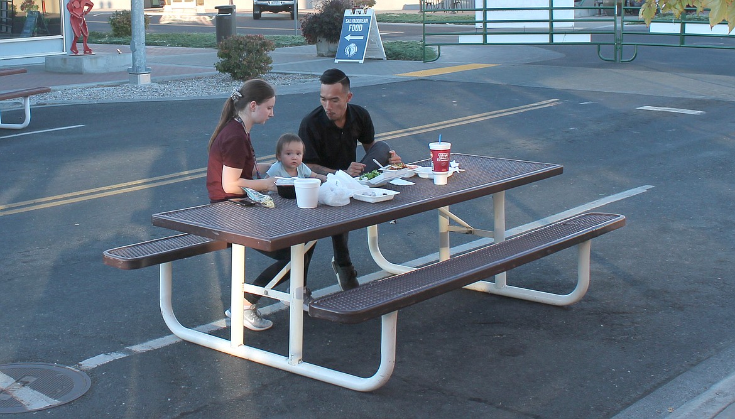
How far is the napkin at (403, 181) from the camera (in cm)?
507.8
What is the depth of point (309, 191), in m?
4.48
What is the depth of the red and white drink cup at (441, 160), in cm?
502.0
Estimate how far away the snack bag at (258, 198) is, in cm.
460.2
